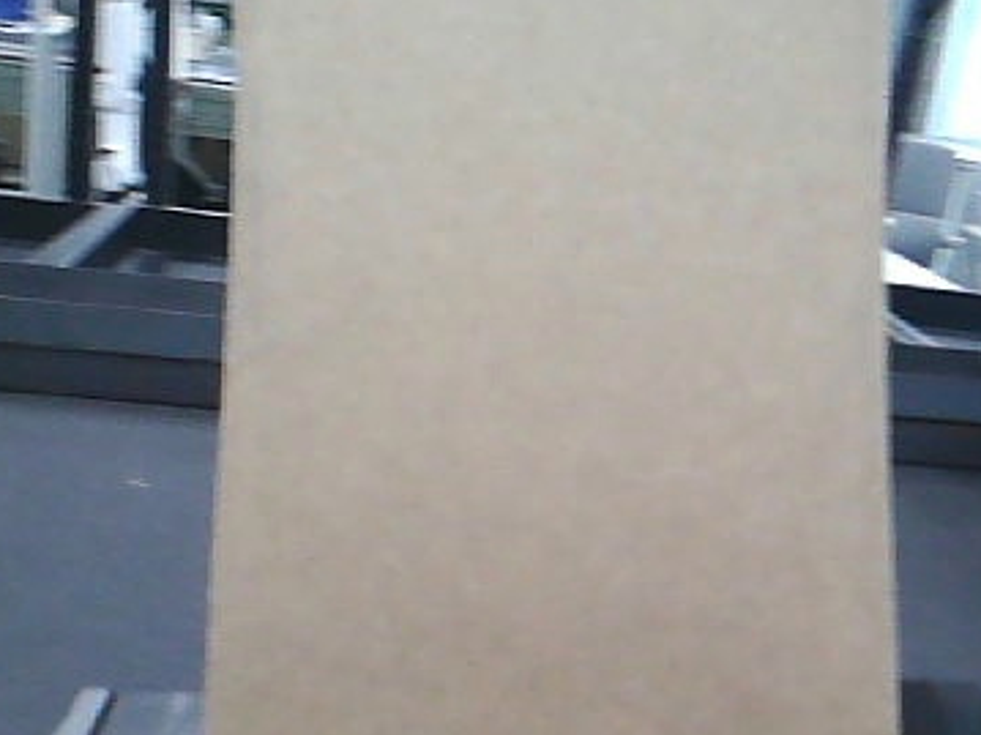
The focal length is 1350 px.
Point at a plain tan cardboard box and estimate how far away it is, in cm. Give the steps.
Location: (556, 452)
Endpoints: (219, 450), (886, 450)
Size in pixels = 886 - 219 = 667 px
Real size ≈ 4.7 cm
Depth = focal length × real size / size in pixels = 1350 × 4.7 / 667 = 9.5 cm
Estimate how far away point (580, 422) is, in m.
0.094
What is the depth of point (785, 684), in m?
0.093
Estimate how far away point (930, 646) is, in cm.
81.2
